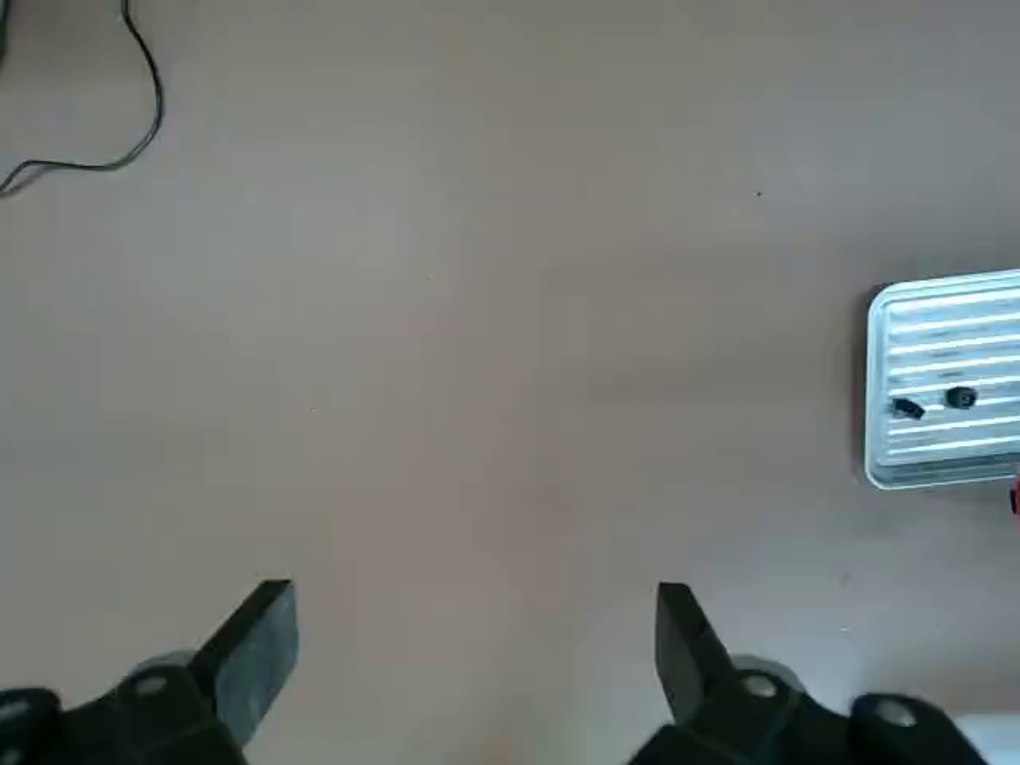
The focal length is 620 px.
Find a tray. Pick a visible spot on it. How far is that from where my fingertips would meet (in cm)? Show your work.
Where the fingertips would meet: at (480, 592), depth: about 15.6 cm
Tray: at (947, 380), depth: about 57.6 cm
Forward = object depth - fingertip depth = 57.6 - 15.6 = 42.0 cm
Right of the fingertips: about 41.7 cm
Down from the fingertips: about -6.1 cm
Distance = sqrt(forward^2 + right^2 + down^2) = sqrt(42.0^2 + 41.7^2 + (-6.1)^2) = 59.5 cm
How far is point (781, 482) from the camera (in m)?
0.604
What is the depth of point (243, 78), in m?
0.522
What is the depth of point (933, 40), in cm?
51.2
